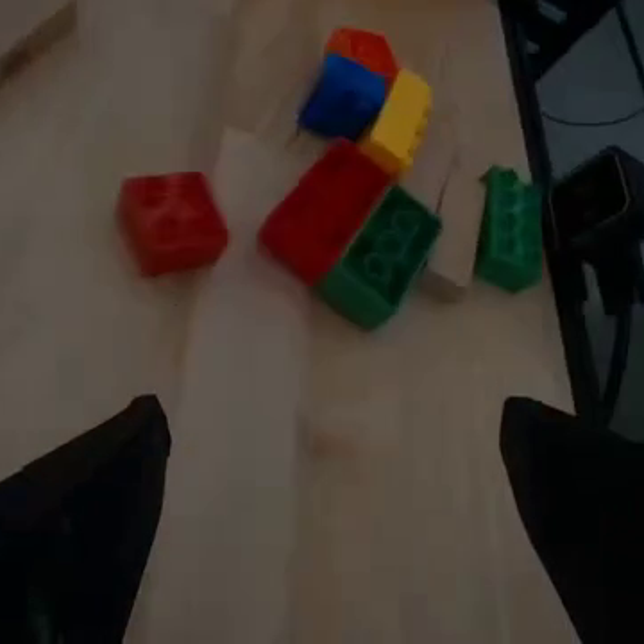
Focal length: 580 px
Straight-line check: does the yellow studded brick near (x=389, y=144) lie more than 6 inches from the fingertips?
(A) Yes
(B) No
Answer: (A)
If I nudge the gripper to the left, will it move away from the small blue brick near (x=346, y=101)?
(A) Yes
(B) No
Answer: (A)
